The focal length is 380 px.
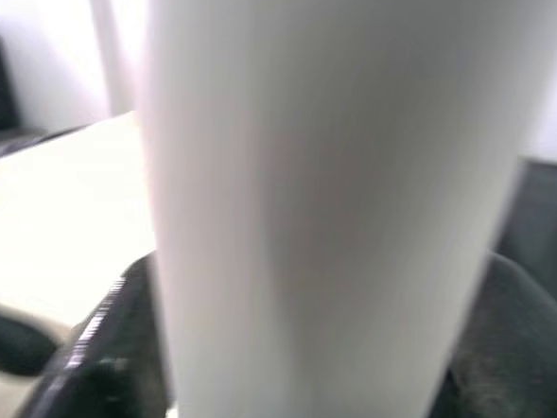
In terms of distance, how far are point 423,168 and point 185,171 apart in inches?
1.20

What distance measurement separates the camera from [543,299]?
0.200ft

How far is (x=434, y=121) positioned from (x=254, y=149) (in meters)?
0.02

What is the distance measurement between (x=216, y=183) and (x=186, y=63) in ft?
0.05

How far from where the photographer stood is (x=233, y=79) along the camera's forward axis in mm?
45

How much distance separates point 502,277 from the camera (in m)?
0.06

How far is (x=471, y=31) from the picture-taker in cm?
4.2

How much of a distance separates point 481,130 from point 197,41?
0.117 feet

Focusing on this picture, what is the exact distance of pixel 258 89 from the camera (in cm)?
4.5

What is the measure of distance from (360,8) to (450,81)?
0.043ft

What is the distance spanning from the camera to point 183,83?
0.05 metres

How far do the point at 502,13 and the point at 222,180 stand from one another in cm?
3.7

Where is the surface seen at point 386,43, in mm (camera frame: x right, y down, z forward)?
(12, -18, 41)

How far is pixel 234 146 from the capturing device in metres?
0.05

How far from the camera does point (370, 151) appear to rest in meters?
0.04

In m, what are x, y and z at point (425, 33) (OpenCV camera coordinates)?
(0.016, -0.019, 0.041)

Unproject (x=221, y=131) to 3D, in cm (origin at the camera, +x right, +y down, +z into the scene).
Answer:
(-0.7, -1.0, 4.8)

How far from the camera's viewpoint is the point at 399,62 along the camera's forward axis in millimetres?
42
